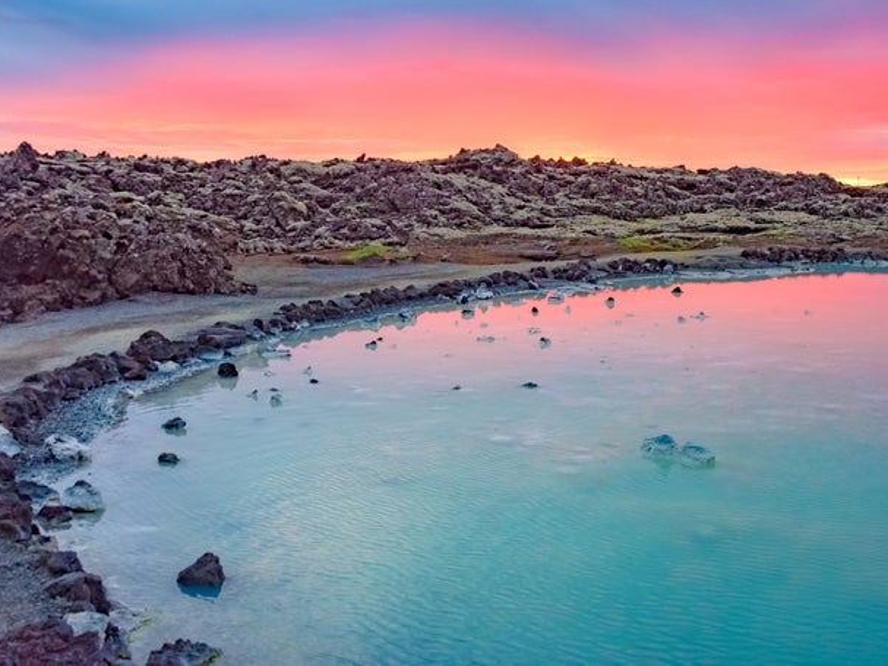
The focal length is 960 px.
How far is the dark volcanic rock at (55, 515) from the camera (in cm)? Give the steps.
Opposite edges: (35, 515), (73, 515)
Actual size ~ 33.0 cm
Apparent size = 73 - 35 = 38 px
Depth = focal length * actual size / apparent size = 960 * 33.0 / 38 = 833.7 cm
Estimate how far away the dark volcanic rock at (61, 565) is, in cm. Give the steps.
Opposite edges: (41, 567), (79, 558)
Actual size ~ 27.4 cm
Apparent size = sqrt((79 - 41)**2 + (567 - 558)**2) = 39 px
Depth = focal length * actual size / apparent size = 960 * 27.4 / 39 = 674.5 cm
